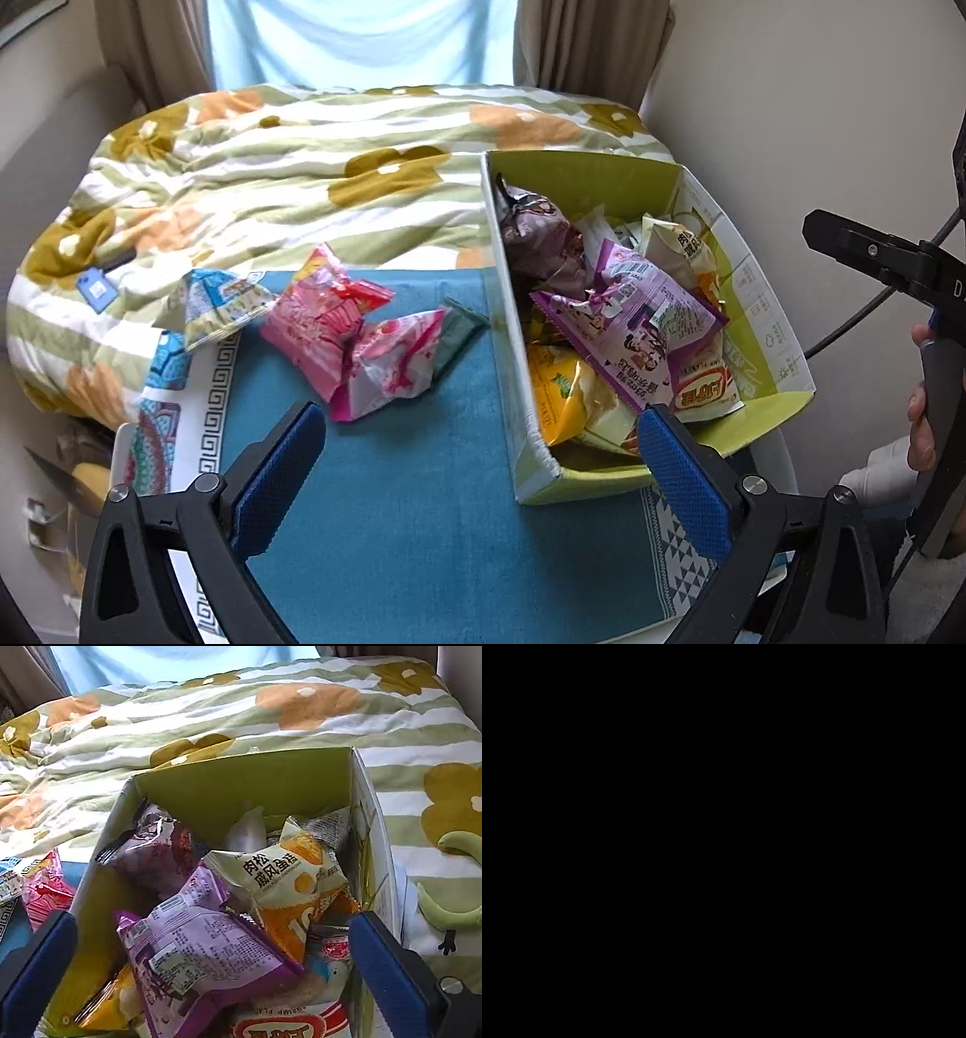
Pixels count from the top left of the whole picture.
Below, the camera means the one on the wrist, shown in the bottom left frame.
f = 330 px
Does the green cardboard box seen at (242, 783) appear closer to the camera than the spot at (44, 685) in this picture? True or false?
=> true
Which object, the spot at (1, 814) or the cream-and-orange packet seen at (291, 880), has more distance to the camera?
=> Probably the spot at (1, 814).
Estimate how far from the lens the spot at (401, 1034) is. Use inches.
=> Roughly 2.9 inches.
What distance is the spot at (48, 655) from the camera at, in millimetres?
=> Around 1141 millimetres.
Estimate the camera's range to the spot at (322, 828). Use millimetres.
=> It's about 299 millimetres away.
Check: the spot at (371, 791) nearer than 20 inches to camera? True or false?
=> true
